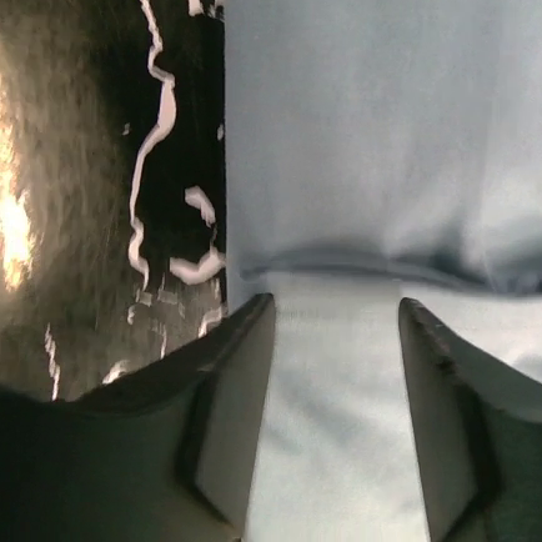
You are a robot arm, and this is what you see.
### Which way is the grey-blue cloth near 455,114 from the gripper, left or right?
right

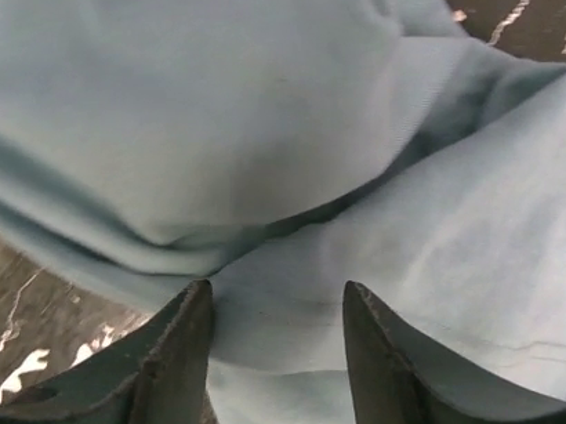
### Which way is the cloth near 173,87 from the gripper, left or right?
left

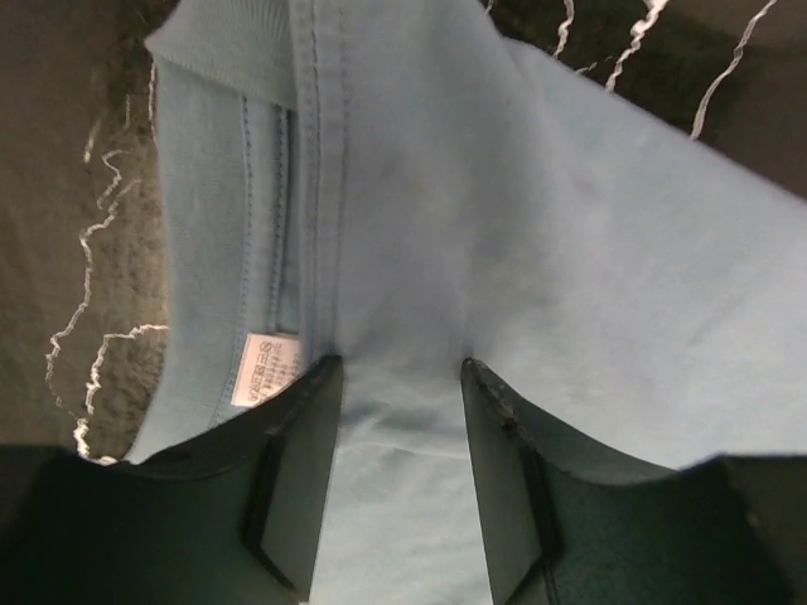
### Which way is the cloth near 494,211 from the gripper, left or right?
right

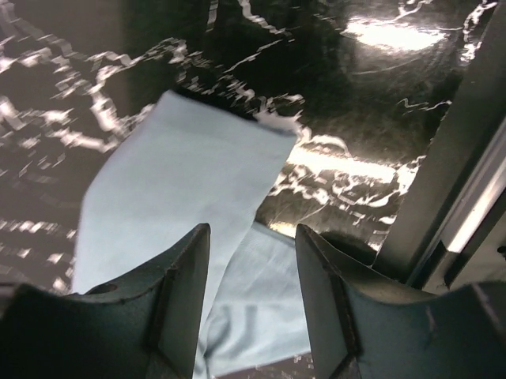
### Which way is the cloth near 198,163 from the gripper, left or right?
left

